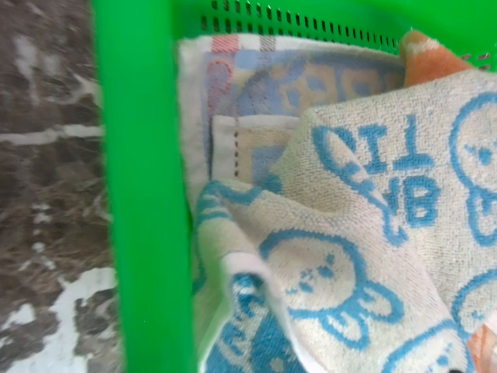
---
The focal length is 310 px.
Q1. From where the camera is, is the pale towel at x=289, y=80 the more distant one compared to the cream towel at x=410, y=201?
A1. yes

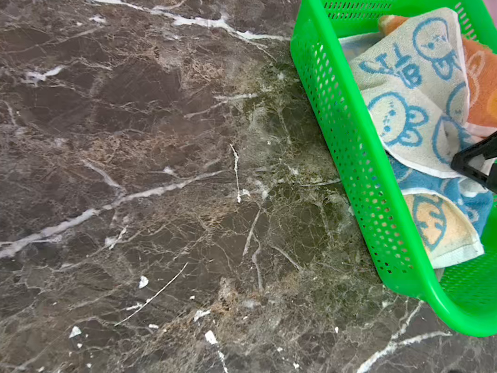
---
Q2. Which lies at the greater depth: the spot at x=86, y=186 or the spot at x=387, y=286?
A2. the spot at x=387, y=286

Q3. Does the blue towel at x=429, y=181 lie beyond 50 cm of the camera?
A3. no

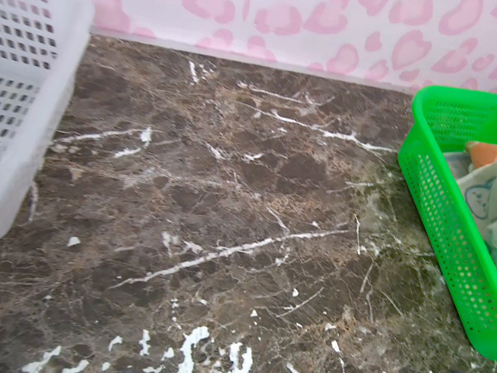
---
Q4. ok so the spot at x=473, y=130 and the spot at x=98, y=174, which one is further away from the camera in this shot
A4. the spot at x=473, y=130

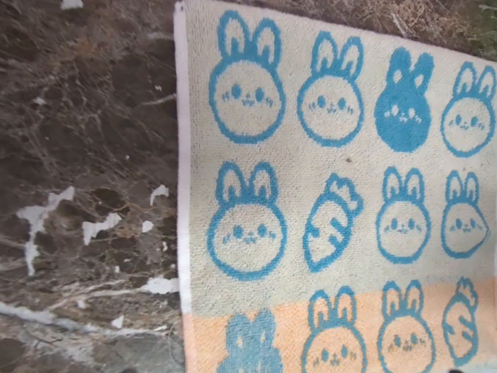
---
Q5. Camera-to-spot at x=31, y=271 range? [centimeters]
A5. approximately 17.4 cm

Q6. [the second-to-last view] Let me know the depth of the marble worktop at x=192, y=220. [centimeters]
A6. approximately 36.4 cm

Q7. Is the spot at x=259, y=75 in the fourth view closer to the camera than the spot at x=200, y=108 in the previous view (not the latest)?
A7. yes

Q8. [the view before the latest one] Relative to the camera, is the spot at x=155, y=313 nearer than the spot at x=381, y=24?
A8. yes

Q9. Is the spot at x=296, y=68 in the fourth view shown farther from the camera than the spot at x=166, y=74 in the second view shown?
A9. no

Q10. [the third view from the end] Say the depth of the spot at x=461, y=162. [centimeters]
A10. approximately 29.5 cm

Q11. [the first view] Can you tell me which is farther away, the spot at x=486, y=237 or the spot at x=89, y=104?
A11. the spot at x=89, y=104

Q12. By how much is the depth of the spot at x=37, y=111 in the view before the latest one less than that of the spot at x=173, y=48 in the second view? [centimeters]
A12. 5.8 cm

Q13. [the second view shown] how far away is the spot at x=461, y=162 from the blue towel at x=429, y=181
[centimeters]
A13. approximately 3.6 cm

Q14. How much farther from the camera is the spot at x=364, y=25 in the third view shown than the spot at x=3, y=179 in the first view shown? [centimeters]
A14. 36.5 cm

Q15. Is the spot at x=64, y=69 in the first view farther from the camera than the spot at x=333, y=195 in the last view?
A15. no

